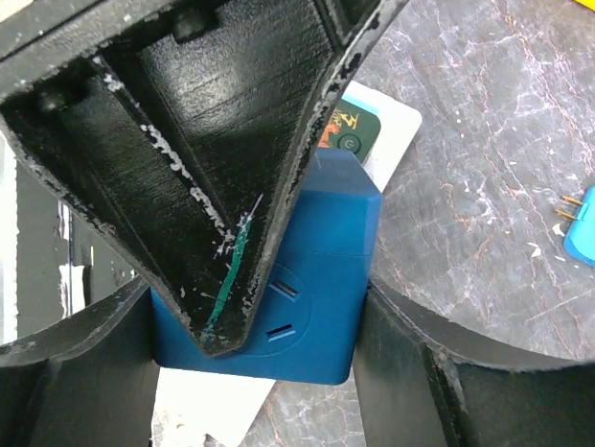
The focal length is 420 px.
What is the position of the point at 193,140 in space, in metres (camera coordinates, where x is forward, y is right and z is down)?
(0.084, -0.022, -0.017)

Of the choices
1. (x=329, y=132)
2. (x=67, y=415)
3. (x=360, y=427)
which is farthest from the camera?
(x=360, y=427)

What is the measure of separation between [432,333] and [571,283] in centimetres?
31.8

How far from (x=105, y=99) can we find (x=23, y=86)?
14 millimetres

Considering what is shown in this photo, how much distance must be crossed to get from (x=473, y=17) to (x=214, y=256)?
0.38 metres

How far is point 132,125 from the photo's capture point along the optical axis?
79 millimetres

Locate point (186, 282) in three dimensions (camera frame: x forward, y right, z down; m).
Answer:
(0.100, -0.027, 0.014)

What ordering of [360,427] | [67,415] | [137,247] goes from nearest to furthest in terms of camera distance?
[67,415]
[137,247]
[360,427]

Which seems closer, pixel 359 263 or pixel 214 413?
pixel 359 263

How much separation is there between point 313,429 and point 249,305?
27.3 centimetres

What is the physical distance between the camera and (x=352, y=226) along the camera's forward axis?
10.5 centimetres

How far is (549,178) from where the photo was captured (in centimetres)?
35.6

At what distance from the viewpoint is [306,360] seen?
11.6cm

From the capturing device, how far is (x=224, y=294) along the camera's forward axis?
10.2 centimetres

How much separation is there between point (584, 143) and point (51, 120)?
0.40 meters

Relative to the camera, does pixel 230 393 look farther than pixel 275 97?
Yes

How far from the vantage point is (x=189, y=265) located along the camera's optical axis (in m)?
0.10

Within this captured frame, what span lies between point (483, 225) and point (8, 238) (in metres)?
0.42

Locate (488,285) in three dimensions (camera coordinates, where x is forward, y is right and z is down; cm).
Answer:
(34.5, 15.2, 5.0)

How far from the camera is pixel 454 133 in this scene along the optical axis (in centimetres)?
36.5

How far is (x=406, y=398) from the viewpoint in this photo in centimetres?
8.9

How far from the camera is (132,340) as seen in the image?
3.95 inches
